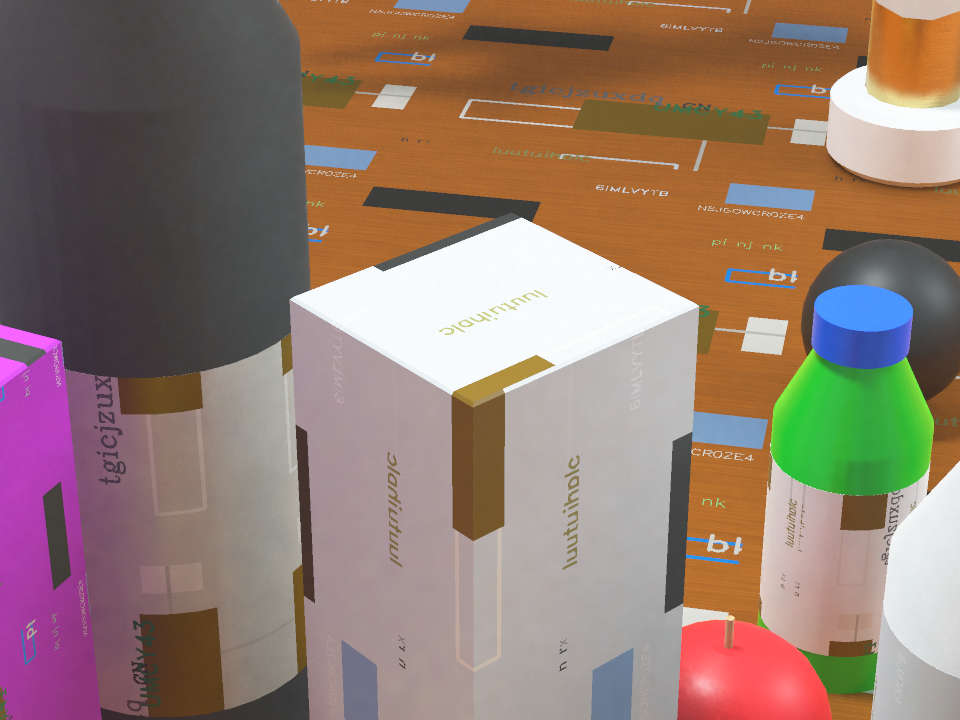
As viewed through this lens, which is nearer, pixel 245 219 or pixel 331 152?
pixel 245 219

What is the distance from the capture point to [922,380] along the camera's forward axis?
86.1cm

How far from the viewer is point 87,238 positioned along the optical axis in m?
0.587

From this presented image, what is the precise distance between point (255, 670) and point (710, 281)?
15.12 inches

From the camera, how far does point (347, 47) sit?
122.5 cm

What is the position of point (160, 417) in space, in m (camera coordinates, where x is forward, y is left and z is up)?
(0.613, 0.087, -0.016)

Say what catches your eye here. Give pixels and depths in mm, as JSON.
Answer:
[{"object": "bottle", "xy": [843, 483], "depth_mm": 698}]

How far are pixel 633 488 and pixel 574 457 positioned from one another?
0.091ft

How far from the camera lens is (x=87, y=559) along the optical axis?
641 millimetres

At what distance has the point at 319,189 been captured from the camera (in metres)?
1.070

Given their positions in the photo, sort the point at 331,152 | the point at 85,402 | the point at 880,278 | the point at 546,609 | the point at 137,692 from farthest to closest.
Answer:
1. the point at 331,152
2. the point at 880,278
3. the point at 137,692
4. the point at 85,402
5. the point at 546,609

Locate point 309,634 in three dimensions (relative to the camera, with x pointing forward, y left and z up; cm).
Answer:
(61.9, 4.7, -7.5)

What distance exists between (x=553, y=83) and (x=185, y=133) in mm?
622

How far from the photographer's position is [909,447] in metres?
0.697

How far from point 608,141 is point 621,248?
0.117m

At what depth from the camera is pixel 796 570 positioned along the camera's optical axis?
72.1 centimetres

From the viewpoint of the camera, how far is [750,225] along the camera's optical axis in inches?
40.79

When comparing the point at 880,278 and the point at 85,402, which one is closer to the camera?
the point at 85,402
